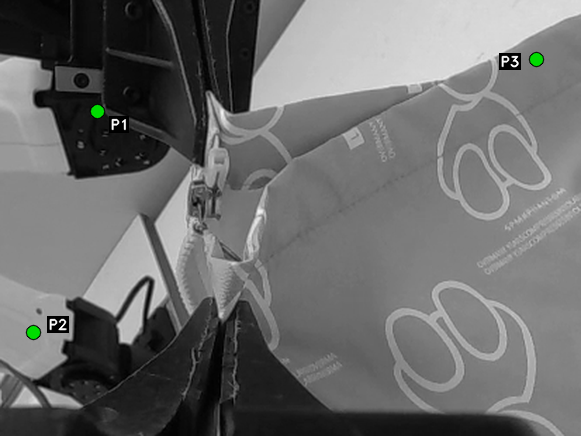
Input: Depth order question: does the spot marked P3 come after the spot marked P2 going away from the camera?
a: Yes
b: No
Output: b
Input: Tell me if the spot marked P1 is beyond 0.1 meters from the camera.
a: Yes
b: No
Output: a
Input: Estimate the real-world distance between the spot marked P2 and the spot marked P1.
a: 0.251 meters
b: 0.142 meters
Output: a
